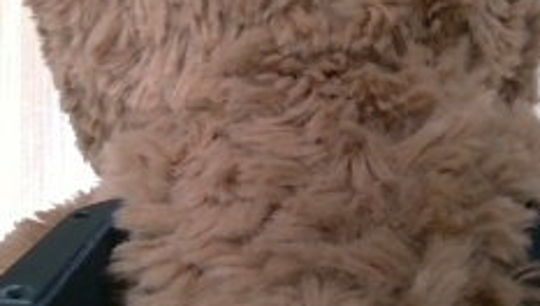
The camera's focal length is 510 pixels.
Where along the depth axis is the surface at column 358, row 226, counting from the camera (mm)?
The surface at column 358, row 226 sits about 77mm away.

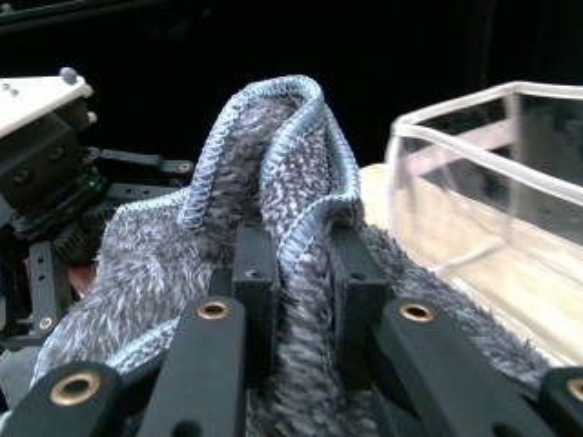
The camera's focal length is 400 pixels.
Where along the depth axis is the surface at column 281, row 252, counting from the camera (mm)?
The surface at column 281, row 252 sits about 88mm away.

